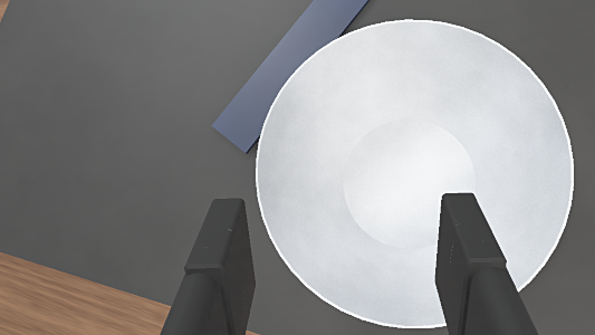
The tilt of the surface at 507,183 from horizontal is 58 deg.
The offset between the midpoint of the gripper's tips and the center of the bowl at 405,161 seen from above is 1.7 inches.
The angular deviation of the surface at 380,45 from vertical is 25 deg.
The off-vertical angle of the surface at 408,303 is 27 deg.
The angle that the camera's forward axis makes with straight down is 18 deg.
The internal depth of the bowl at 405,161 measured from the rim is 2.3 inches.
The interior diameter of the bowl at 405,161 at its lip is 5.7 inches.
